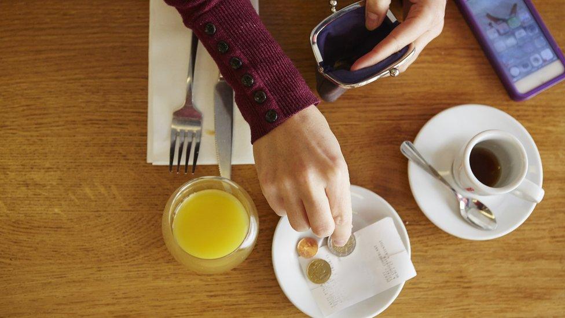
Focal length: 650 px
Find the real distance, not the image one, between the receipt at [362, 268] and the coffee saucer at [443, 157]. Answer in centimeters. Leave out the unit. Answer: 12.6
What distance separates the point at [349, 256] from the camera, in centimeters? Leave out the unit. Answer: 58.1
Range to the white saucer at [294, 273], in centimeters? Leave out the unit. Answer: 58.0
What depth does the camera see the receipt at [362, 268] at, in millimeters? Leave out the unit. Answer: 578
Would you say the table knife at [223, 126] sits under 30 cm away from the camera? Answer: No.
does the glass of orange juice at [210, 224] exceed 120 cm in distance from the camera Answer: No.
